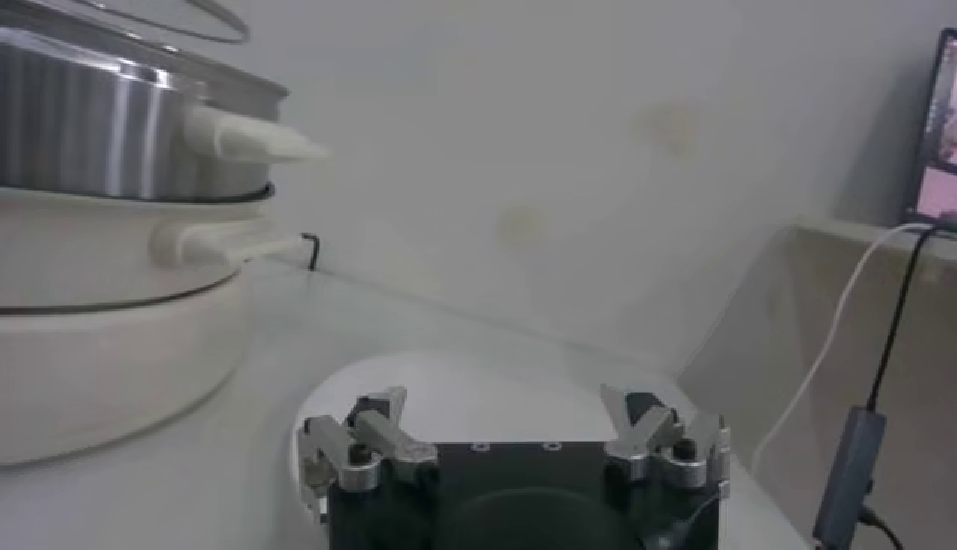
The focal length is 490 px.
[INFO] the handle at (x=237, y=138) end-to-end length: 3 in.
[INFO] camera range to the handle at (x=237, y=138): 10 in.
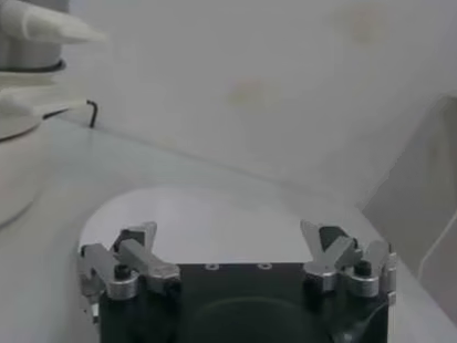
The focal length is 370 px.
[INFO] camera range to the handle at (x=31, y=22): 10 in.
